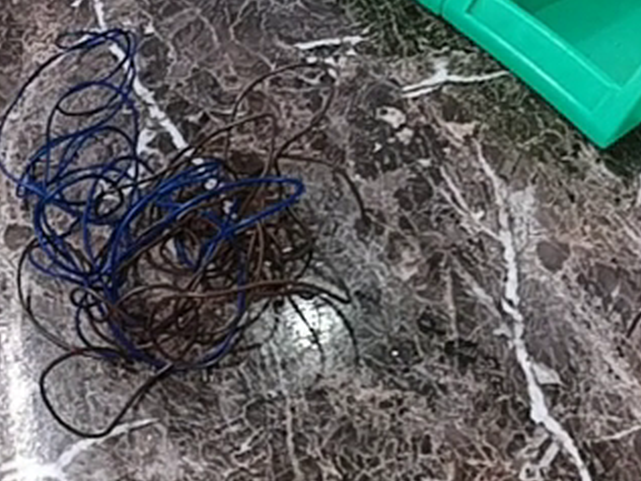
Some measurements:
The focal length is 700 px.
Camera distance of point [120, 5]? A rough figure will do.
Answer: Approximately 43 cm.
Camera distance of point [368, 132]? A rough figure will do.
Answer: Approximately 35 cm.
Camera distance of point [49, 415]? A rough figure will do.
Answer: Approximately 27 cm.
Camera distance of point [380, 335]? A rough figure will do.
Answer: Approximately 29 cm.
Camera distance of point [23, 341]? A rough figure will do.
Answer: Approximately 29 cm.
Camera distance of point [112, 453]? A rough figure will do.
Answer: Approximately 26 cm.
